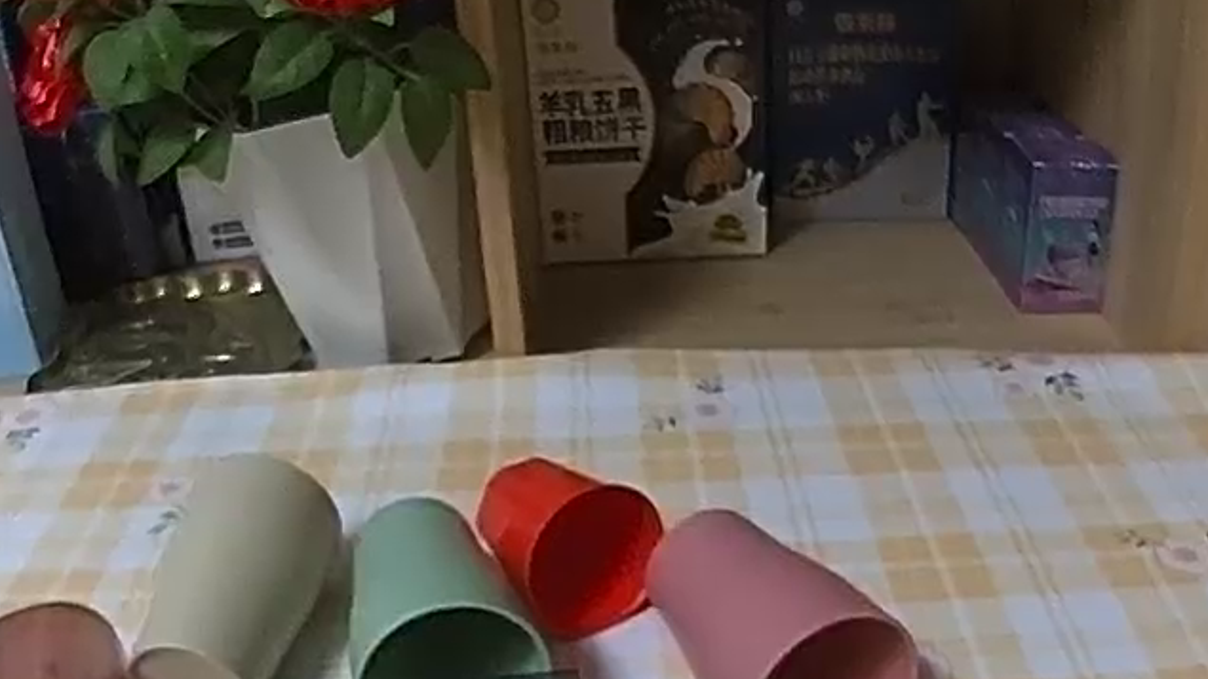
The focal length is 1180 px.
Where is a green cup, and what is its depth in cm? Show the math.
Pixel: (438, 611)
Endpoints: (352, 602), (509, 582)
Span in the image = √((509 - 352)² + (602 - 582)²) = 158 px
Actual span ≈ 5.8 cm
Distance = focal length × actual span / span in the image = 1180 × 5.8 / 158 = 43.3 cm
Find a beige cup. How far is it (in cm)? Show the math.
Pixel: (248, 560)
Endpoints: (161, 560), (302, 625)
Span in the image = √((302 - 161)² + (625 - 560)²) = 155 px
Actual span ≈ 6.4 cm
Distance = focal length × actual span / span in the image = 1180 × 6.4 / 155 = 48.7 cm
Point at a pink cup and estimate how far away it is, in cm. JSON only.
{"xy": [744, 611], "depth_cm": 40.2}
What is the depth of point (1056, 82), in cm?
78.5
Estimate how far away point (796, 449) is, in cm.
59.9
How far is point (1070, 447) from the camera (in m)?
0.58
